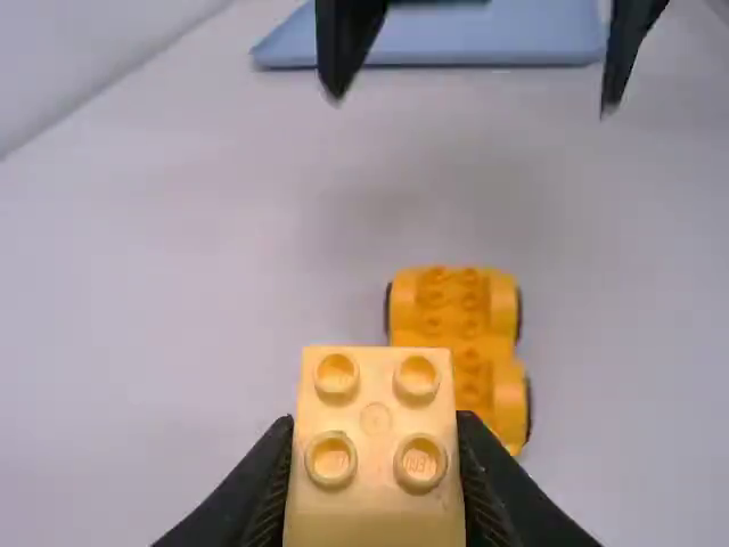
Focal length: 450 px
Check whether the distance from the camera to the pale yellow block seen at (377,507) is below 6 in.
yes
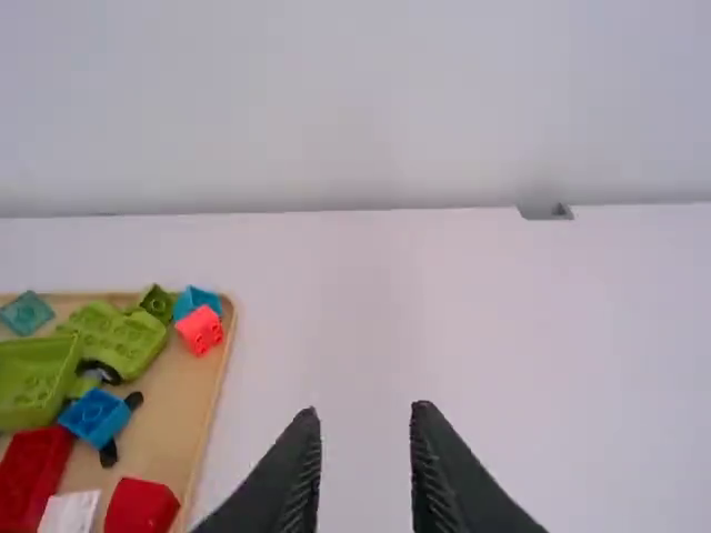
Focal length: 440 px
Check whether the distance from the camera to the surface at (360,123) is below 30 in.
yes
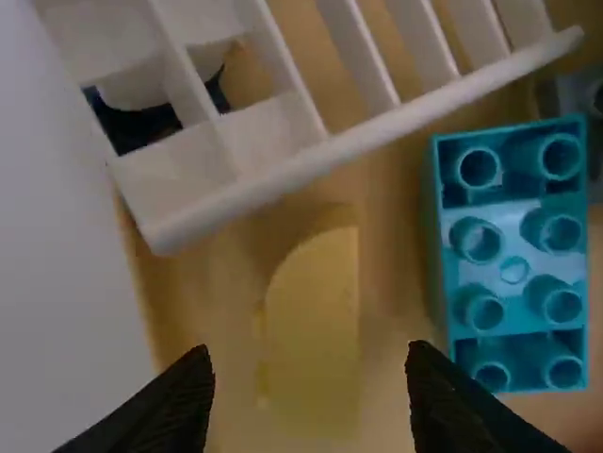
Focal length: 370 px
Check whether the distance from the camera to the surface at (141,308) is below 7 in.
yes
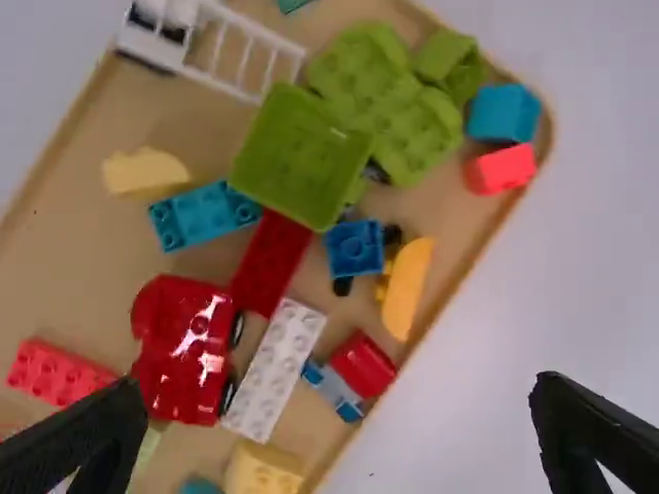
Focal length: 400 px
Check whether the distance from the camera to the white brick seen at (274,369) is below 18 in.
yes
